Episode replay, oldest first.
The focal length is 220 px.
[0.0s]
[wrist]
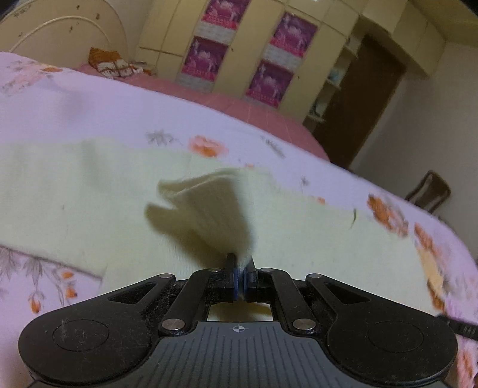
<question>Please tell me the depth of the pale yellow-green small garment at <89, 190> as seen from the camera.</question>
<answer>Approximately 0.15 m.</answer>
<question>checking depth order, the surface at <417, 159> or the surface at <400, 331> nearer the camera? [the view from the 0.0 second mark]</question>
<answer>The surface at <400, 331>.</answer>
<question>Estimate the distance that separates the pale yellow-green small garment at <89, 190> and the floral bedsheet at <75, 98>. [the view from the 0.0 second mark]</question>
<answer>Approximately 0.23 m.</answer>
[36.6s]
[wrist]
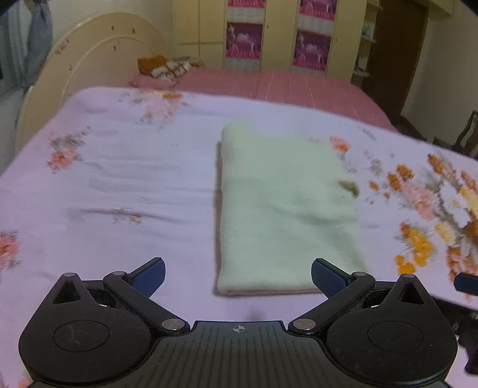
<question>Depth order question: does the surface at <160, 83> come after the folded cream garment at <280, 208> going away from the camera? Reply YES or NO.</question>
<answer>YES.</answer>
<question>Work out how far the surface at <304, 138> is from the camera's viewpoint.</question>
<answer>Approximately 0.44 m.</answer>
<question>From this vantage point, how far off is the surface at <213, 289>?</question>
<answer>Approximately 0.23 m.</answer>
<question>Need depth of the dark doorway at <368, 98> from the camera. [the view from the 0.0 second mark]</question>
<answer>Approximately 2.58 m.</answer>
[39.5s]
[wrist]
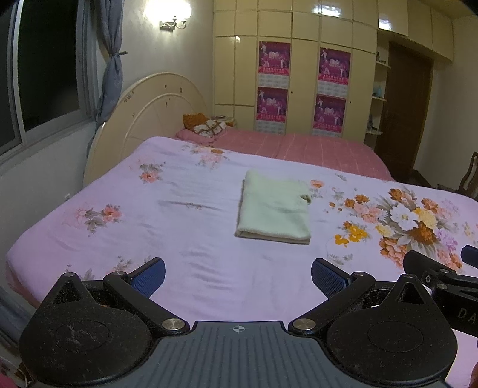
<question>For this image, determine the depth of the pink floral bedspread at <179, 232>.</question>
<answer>Approximately 0.54 m.</answer>
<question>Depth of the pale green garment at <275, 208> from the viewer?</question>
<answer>Approximately 0.60 m.</answer>
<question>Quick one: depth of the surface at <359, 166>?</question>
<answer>Approximately 1.60 m.</answer>
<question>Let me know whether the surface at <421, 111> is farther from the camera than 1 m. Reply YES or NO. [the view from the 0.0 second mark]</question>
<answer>YES.</answer>
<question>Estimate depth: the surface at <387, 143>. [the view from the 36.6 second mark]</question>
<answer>Approximately 0.47 m.</answer>
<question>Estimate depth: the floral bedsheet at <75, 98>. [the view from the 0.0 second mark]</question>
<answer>Approximately 0.25 m.</answer>
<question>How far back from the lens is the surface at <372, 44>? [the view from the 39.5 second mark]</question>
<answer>Approximately 1.87 m.</answer>
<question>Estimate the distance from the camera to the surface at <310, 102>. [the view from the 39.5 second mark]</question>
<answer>Approximately 2.51 m.</answer>
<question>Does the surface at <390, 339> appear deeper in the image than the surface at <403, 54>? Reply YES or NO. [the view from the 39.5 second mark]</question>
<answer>NO.</answer>
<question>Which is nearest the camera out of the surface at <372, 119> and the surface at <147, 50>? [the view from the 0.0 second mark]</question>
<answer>The surface at <147, 50>.</answer>
